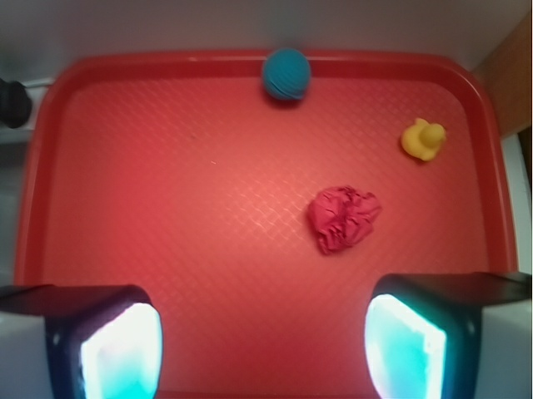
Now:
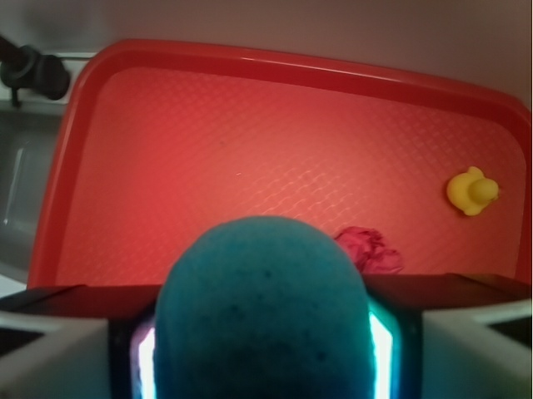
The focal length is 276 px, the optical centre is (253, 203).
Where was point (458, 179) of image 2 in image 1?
[409, 131]
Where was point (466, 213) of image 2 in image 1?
[423, 159]
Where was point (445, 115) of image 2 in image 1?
[385, 82]
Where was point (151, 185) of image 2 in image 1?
[129, 189]
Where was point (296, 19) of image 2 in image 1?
[242, 16]
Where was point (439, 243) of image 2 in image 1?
[407, 191]
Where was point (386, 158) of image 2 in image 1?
[344, 126]
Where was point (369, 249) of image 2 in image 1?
[347, 199]
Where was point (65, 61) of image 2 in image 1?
[27, 89]
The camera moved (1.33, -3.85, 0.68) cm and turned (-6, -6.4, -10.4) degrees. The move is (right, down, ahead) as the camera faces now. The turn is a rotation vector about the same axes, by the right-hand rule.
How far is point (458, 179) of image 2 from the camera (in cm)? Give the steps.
Same point in image 1: (409, 131)
Lens distortion: too large to triangulate
Depth by eye ≈ 19.8 cm
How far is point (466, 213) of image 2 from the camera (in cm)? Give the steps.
Same point in image 1: (423, 159)
Lens distortion: too large to triangulate
Depth by eye ≈ 19.9 cm
